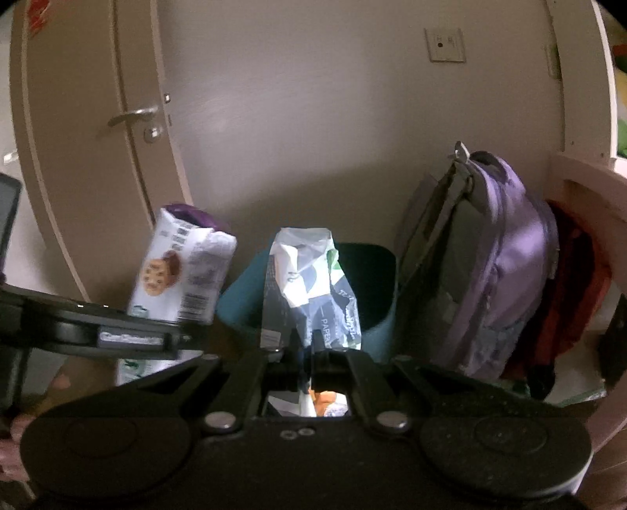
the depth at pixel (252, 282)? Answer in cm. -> 43.8cm.
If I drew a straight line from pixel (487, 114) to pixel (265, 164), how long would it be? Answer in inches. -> 21.2in.
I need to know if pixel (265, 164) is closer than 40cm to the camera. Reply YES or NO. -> NO.
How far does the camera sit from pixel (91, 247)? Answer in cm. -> 81.2cm.
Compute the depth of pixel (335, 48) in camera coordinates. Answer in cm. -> 50.1cm.
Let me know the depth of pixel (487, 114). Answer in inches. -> 18.5in.
